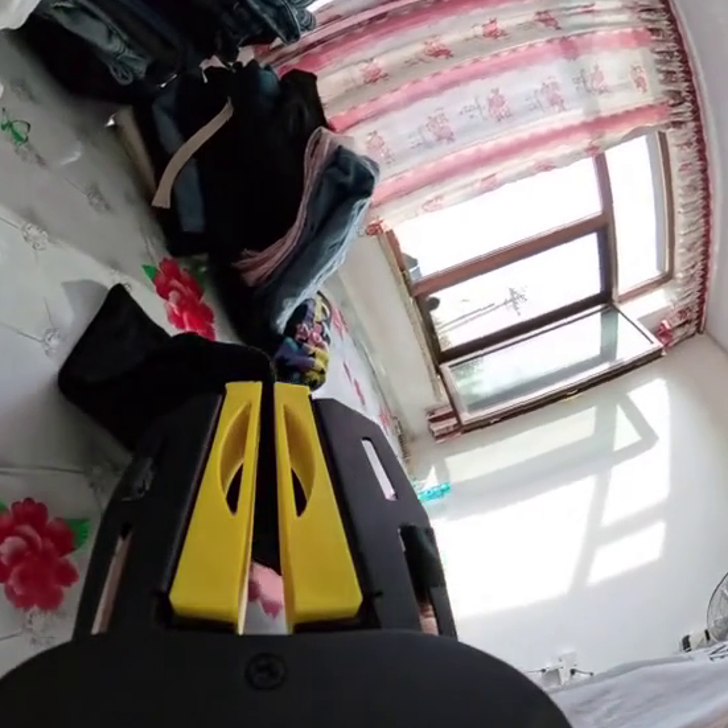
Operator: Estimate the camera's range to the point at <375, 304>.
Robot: Depth: 2296 millimeters.
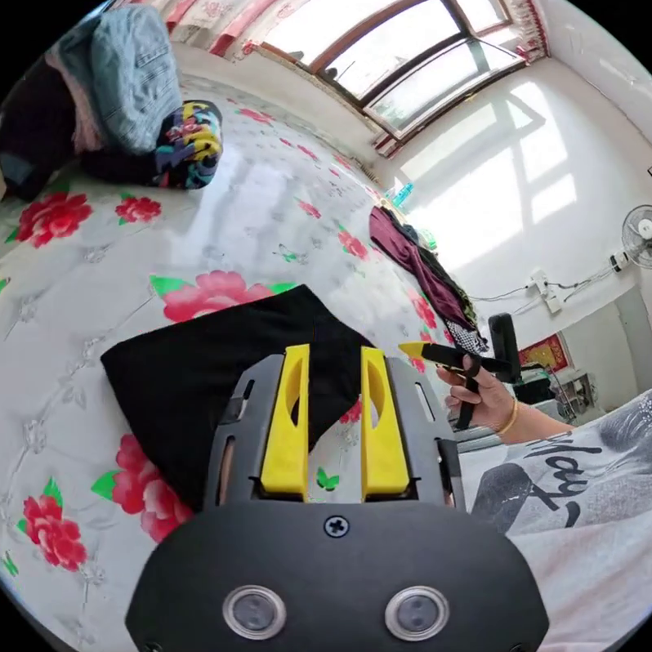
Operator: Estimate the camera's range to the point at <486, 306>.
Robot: Depth: 1630 millimeters.
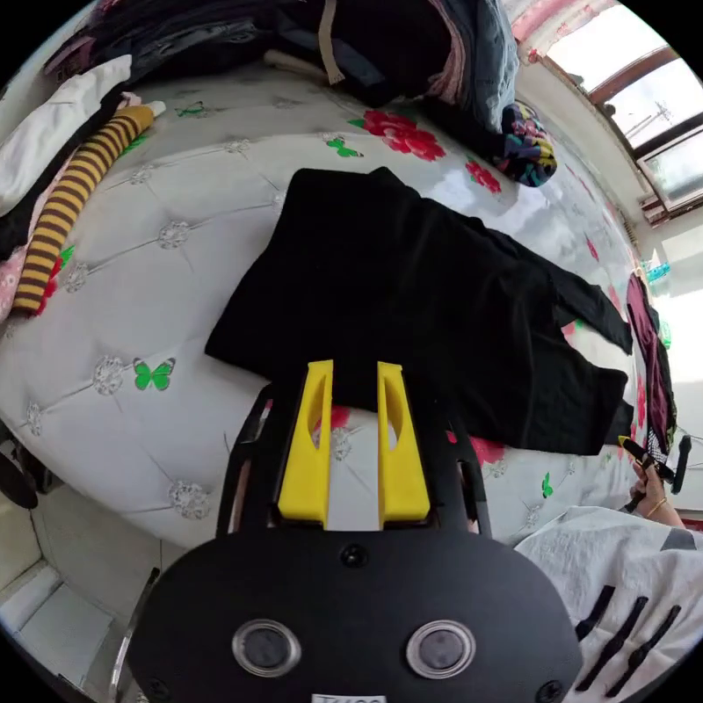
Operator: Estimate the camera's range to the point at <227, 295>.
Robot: Depth: 205 millimeters.
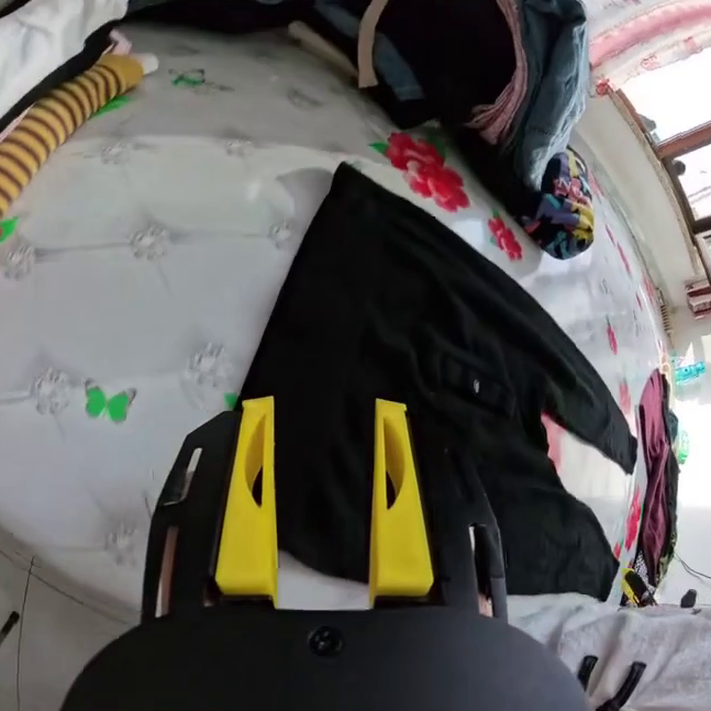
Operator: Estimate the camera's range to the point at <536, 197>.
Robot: Depth: 465 millimeters.
